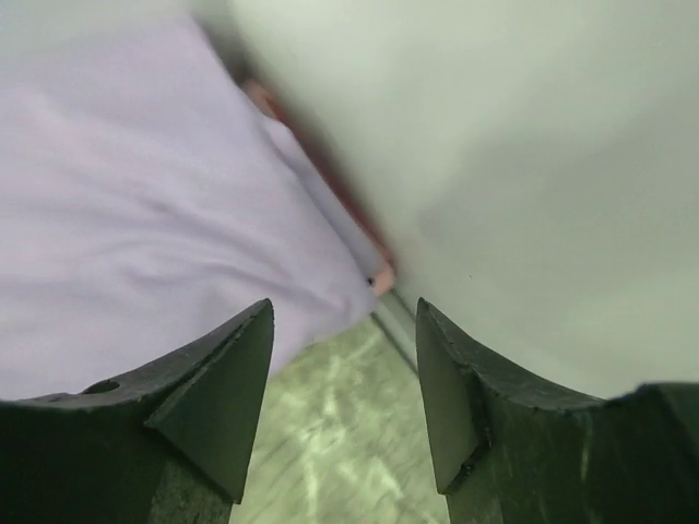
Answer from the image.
Prompt: The gripper tips — how far from the lavender cloth near x=156, y=213? (Unit: inches) Just the number.
Response: 6.5

